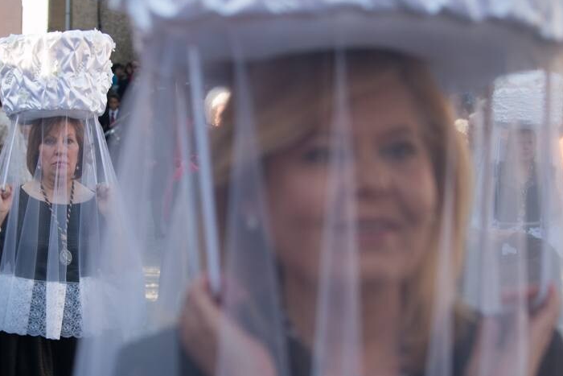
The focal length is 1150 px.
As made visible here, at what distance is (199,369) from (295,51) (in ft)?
1.63

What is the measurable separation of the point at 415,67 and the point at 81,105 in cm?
313

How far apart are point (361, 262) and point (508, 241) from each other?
0.31 m

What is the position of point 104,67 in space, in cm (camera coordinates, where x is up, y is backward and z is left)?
(51, -486, 75)

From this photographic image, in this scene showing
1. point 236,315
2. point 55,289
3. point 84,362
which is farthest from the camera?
point 55,289

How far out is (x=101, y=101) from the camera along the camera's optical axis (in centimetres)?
487

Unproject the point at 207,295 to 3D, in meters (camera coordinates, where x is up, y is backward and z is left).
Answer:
(-0.16, -1.74, 0.11)

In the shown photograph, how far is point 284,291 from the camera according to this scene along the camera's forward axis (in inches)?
70.9

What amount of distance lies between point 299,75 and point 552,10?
0.37 m

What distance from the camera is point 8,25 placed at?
1495 centimetres

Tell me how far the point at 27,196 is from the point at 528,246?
3166 millimetres

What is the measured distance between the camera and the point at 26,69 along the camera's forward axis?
4789mm

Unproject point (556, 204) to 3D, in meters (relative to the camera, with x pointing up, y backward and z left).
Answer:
(-0.03, -1.87, -0.44)

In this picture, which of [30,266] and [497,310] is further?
[30,266]

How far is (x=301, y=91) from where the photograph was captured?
1.74 m

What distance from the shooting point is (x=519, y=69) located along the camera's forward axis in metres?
1.80

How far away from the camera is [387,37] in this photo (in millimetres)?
1662

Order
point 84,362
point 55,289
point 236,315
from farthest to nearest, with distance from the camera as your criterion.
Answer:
point 55,289 > point 84,362 > point 236,315

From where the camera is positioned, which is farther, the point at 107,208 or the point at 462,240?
the point at 107,208

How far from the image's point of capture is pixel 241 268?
1.72 m

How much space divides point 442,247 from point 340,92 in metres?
0.31

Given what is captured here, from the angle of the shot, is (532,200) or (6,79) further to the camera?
(6,79)

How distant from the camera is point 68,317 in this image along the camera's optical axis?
4554 millimetres
